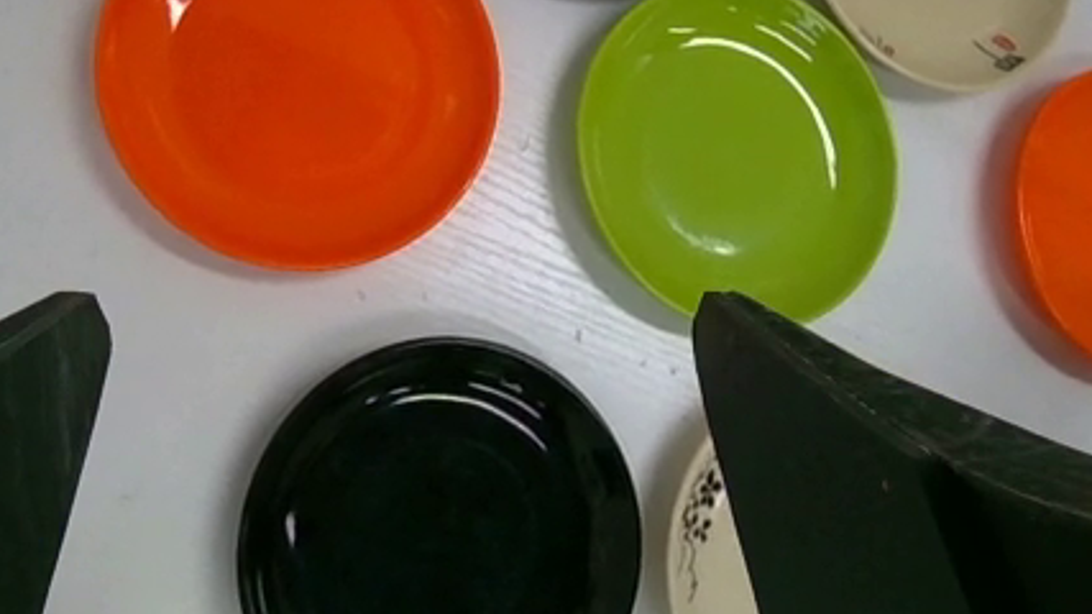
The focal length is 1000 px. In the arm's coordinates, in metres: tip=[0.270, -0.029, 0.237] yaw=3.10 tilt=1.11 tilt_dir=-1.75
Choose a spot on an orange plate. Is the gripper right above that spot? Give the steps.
Orange plate: pixel (300, 72)
Spot straight below the gripper: (254, 371)
Offset right in the picture ~ 0.013 m
Offset up in the picture ~ 0.112 m
Picture right, in the arm's axes = (cos(yaw), sin(yaw)) = (cos(3.10), sin(3.10)) = (-0.999, 0.042)
Picture up, in the arm's axes = (-sin(yaw), cos(yaw)) = (-0.042, -0.999)
Move = offset right * picture right + offset up * picture up = 0.013 * (-0.999, 0.042) + 0.112 * (-0.042, -0.999) = (-0.018, -0.111) m
New position = tip + move = (0.270, -0.029) + (-0.018, -0.111) = (0.252, -0.140) m
Length of the move = sqrt((-0.018)**2 + (-0.111)**2) = 0.112 m
Lined up (within 0.02 m)? 0.112 >= 0.02, so no
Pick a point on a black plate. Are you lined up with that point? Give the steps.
Black plate: pixel (441, 546)
Spot straight below the gripper: (254, 371)
Offset right in the picture ~ 0.068 m
Offset up in the picture ~ -0.063 m
Picture right, in the arm's axes = (cos(yaw), sin(yaw)) = (cos(3.10), sin(3.10)) = (-0.999, 0.042)
Picture up, in the arm's axes = (-sin(yaw), cos(yaw)) = (-0.042, -0.999)
Move = offset right * picture right + offset up * picture up = 0.068 * (-0.999, 0.042) + (-0.063) * (-0.042, -0.999) = (-0.065, 0.066) m
New position = tip + move = (0.270, -0.029) + (-0.065, 0.066) = (0.205, 0.037) m
Length of the move = sqrt((-0.065)**2 + 0.066**2) = 0.093 m
Lined up (within 0.02 m)? 0.093 >= 0.02, so no
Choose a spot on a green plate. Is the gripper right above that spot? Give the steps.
Green plate: pixel (737, 136)
Spot straight below the gripper: (254, 371)
Offset right in the picture ~ 0.201 m
Offset up in the picture ~ 0.099 m
Picture right, in the arm's axes = (cos(yaw), sin(yaw)) = (cos(3.10), sin(3.10)) = (-0.999, 0.042)
Picture up, in the arm's axes = (-sin(yaw), cos(yaw)) = (-0.042, -0.999)
Move = offset right * picture right + offset up * picture up = 0.201 * (-0.999, 0.042) + 0.099 * (-0.042, -0.999) = (-0.205, -0.090) m
New position = tip + move = (0.270, -0.029) + (-0.205, -0.090) = (0.065, -0.119) m
Length of the move = sqrt((-0.205)**2 + (-0.090)**2) = 0.224 m
Lined up (within 0.02 m)? 0.224 >= 0.02, so no
